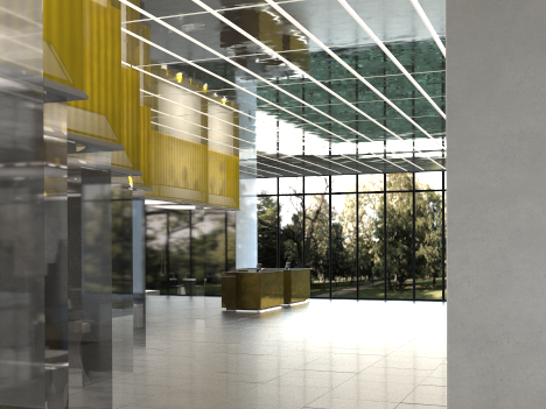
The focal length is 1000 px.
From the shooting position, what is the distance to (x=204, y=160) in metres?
34.4

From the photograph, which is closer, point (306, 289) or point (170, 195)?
point (170, 195)

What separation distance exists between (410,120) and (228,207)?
9849 millimetres

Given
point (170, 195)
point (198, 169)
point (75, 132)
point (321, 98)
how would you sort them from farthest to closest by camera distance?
point (198, 169) > point (170, 195) > point (321, 98) > point (75, 132)

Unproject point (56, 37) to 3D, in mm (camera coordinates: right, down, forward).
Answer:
(-1897, -1523, 8957)

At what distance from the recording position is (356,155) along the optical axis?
132ft

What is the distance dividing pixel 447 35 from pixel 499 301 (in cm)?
249

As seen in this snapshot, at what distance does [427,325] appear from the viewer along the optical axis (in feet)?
111

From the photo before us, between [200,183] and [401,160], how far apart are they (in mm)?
11637

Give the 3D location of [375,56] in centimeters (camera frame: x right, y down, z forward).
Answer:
(171, -266, 1962)

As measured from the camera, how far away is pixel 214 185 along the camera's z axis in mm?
36373

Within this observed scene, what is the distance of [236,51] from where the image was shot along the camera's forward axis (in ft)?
60.3

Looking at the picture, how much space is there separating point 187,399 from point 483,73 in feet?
26.4

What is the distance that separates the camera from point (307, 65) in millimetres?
20213

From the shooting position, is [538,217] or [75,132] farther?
[75,132]

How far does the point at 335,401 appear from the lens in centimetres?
1664

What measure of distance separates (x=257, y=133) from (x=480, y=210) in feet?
71.7

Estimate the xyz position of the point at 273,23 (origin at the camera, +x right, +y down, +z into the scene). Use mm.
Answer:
(-37, -2788, 16294)

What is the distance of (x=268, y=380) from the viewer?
18931mm

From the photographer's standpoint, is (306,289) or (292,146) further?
(306,289)

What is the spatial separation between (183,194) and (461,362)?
74.1ft

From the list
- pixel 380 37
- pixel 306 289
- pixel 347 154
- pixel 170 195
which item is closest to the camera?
pixel 380 37

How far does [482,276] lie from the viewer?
33.1ft
